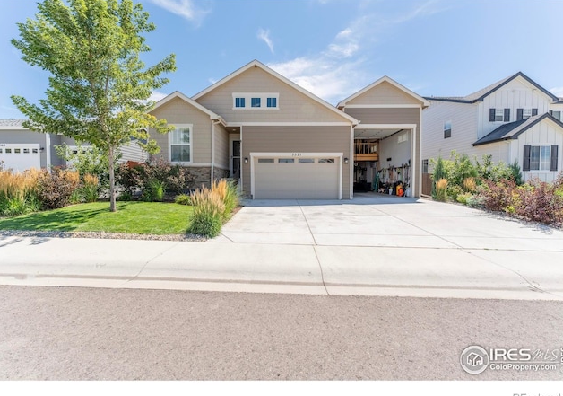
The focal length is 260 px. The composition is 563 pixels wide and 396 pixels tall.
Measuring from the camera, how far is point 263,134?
15323mm

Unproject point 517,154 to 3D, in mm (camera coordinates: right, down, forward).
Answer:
(15548, -2837, 17148)

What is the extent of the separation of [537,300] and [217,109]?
15.3 metres

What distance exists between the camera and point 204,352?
8.28 ft

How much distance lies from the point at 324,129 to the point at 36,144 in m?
23.8

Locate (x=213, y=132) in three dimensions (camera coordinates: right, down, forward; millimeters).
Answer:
(-3514, -3396, 13610)

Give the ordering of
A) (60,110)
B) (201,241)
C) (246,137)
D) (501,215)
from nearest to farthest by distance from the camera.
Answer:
(201,241), (60,110), (501,215), (246,137)

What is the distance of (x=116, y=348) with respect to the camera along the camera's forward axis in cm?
258

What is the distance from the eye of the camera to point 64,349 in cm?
255

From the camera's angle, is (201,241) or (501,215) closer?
(201,241)

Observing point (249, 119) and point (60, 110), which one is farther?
point (249, 119)

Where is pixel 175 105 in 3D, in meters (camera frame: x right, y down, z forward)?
(-5.42, -4.71, 13.39)

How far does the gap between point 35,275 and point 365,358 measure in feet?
17.3

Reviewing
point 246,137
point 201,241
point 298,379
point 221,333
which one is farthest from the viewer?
point 246,137

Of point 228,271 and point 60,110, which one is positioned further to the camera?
point 60,110

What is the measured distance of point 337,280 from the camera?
428 centimetres

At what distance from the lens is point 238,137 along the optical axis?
17148 millimetres

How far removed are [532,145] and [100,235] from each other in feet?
79.2

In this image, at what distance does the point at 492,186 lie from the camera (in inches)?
446

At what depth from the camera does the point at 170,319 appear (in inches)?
123

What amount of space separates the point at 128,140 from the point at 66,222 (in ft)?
10.5

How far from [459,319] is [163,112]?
14.4 meters

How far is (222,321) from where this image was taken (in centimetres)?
308
